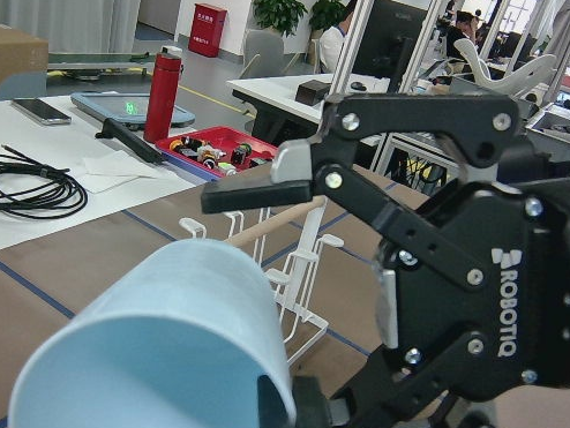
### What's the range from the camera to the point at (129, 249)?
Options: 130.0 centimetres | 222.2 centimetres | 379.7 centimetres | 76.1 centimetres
76.1 centimetres

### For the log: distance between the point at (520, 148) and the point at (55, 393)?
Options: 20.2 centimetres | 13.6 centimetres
20.2 centimetres

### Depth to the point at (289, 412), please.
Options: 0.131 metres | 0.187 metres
0.131 metres

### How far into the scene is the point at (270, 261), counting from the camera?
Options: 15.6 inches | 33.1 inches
33.1 inches

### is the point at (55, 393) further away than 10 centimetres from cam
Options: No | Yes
Yes

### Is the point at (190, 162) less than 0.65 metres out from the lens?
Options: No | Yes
No

